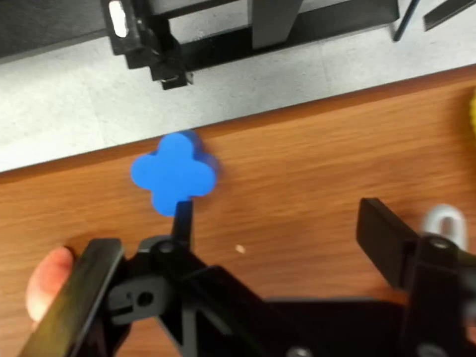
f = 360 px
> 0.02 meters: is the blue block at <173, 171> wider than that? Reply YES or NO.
YES.
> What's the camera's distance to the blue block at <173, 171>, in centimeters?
From the viewpoint of this photo, the blue block at <173, 171> is 20.8 centimeters away.
